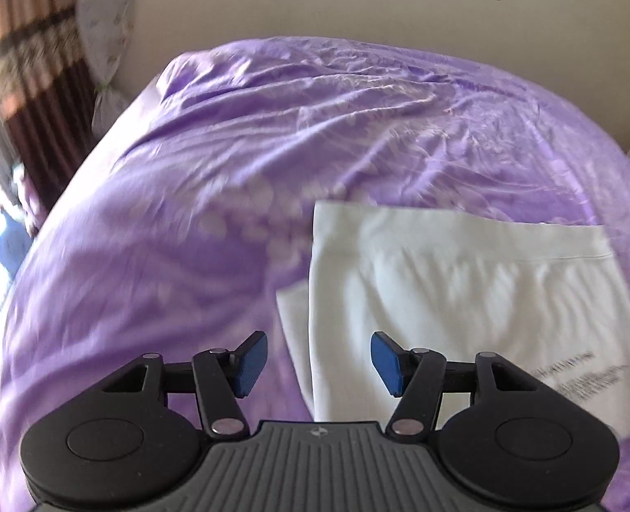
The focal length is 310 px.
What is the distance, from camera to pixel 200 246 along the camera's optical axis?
270 mm

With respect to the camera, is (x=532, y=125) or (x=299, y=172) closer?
(x=299, y=172)

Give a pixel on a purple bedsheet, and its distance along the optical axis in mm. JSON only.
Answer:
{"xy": [193, 220], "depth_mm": 276}

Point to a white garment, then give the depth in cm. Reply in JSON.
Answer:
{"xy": [460, 294], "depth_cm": 27.7}

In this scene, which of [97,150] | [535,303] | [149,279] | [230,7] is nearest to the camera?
[149,279]

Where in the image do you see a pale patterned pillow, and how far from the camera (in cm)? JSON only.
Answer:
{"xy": [104, 52], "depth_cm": 101.1}

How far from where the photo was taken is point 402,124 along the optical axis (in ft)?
1.506

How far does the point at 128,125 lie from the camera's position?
2.040 feet

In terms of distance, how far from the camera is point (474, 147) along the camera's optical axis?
17.77 inches

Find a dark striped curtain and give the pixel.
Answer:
[33,85]

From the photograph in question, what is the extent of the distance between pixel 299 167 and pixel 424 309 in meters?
0.207

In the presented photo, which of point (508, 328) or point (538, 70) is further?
point (538, 70)

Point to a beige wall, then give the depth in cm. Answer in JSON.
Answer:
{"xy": [358, 19], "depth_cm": 123.4}

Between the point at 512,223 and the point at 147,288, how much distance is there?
16.96 inches

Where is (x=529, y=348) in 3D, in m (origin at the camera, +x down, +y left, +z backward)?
(0.095, -0.224, -0.251)

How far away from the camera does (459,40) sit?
1.265 metres

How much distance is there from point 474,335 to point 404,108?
42.4 centimetres

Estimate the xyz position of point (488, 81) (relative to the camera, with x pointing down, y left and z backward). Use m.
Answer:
(-0.535, -0.526, -0.712)

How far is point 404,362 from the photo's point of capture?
0.322ft

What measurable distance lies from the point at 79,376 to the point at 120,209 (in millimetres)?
167

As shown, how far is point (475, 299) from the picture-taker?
0.903ft

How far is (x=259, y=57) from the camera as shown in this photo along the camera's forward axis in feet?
1.740
